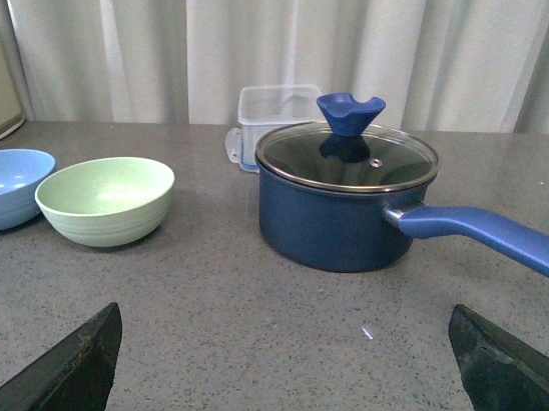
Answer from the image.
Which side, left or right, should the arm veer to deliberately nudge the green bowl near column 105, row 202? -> left
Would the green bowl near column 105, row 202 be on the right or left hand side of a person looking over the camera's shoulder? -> left
